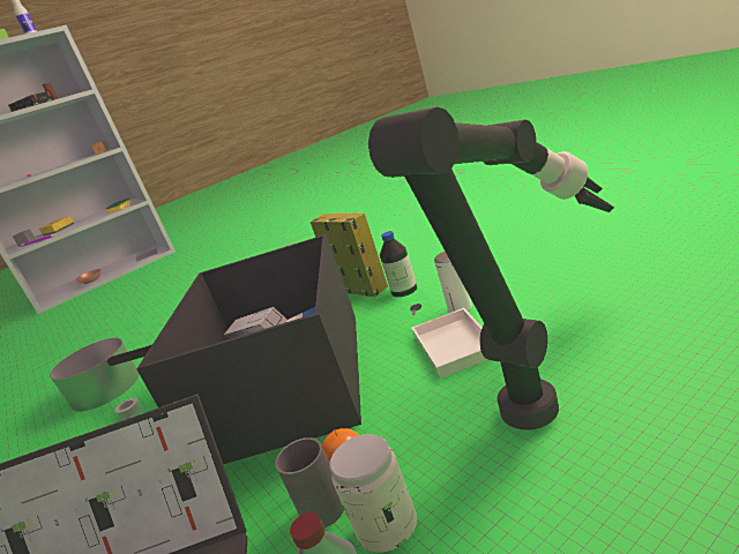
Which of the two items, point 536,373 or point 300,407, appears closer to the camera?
point 536,373

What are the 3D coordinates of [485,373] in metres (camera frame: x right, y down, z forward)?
(0.204, 0.169, 0.931)

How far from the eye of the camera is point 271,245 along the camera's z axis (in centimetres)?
204.1

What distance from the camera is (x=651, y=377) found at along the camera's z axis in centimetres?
79.6

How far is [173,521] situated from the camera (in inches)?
29.54

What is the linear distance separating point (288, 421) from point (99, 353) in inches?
29.13

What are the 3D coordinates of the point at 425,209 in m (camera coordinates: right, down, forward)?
(0.064, -0.077, 0.608)

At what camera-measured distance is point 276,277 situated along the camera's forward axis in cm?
122.1

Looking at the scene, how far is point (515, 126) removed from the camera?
2.747 ft

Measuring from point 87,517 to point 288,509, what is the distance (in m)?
0.272

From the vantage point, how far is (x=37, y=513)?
2.443ft

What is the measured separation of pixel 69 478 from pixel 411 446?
0.483 meters

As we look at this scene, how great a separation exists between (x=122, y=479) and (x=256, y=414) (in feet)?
0.709

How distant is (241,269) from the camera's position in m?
1.209

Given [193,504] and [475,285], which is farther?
[193,504]

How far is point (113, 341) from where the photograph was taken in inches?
53.99
